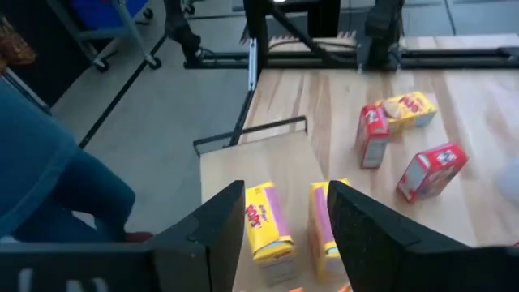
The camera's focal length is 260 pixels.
fingertip move to the yellow cereal box at column 269, row 236 (L/R, U/D, F/B): Left by 0.2 inches, down by 4.1 inches, forward by 3.9 inches.
fingertip-to-red cereal box at column 436, row 163 distance: 16.6 inches.
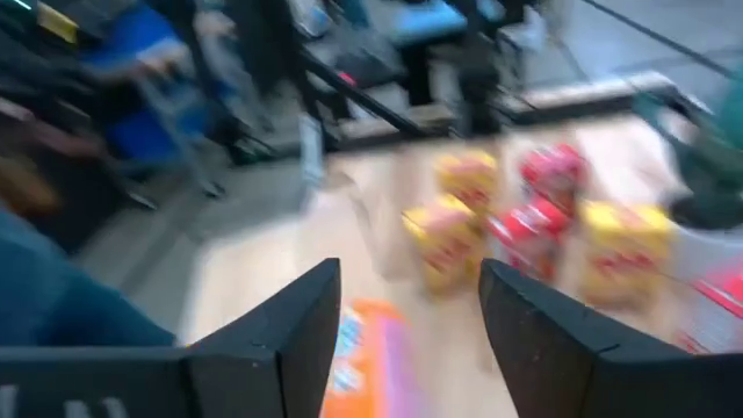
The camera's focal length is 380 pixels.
fingertip move to the orange box at column 373, row 332 (L/R, U/D, F/B): Left by 0.5 inches, down by 4.5 inches, forward by 4.7 inches.
fingertip-to-yellow cereal box at column 628, row 230 distance: 13.7 inches.
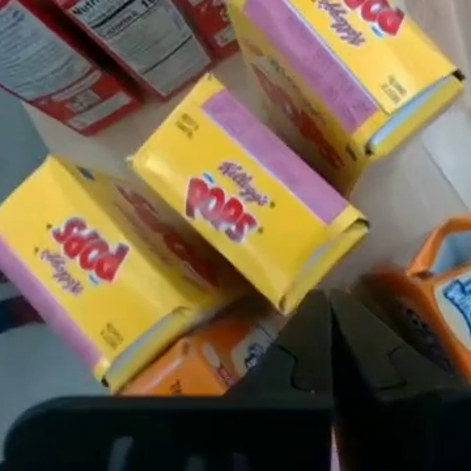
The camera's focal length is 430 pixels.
fingertip move to the red cereal box at column 140, row 30 (L/R, U/D, F/B): Left by 3.0 inches, up by 3.0 inches, forward by 4.6 inches.
